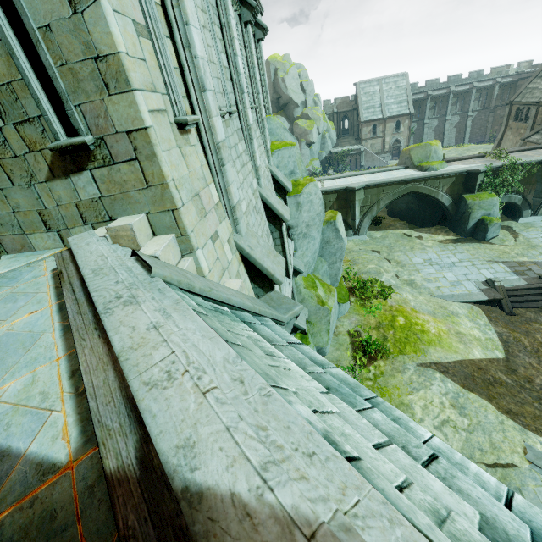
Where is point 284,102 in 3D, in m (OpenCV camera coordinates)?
(2.30, -29.48, 47.53)

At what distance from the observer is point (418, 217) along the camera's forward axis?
2477cm

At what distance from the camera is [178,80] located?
3848 millimetres

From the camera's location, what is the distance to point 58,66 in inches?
109

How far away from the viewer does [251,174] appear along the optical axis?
25.2 ft

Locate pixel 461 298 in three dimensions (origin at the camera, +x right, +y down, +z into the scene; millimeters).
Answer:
(11609, 1681, 16547)

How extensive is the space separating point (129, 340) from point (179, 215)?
233cm

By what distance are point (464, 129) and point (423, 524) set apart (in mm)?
67485

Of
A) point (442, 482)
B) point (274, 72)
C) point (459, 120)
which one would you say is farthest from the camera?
point (459, 120)

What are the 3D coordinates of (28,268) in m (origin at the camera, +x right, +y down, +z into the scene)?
(-3.18, -0.03, 3.55)

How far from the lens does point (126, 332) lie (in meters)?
1.51

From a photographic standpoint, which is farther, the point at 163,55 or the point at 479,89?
the point at 479,89

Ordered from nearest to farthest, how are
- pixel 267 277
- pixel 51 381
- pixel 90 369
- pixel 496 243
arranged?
pixel 90 369 → pixel 51 381 → pixel 267 277 → pixel 496 243

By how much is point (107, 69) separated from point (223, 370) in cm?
320

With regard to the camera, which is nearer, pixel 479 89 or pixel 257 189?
pixel 257 189

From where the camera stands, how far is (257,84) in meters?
9.55

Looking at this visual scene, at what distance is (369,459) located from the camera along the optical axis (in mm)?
1311

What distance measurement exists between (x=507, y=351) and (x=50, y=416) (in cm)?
1848

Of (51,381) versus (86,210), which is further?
(86,210)

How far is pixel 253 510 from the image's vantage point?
2.46ft

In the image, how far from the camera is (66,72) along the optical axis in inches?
110

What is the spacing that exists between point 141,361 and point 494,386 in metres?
15.6

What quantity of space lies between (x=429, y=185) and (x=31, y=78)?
25325 millimetres
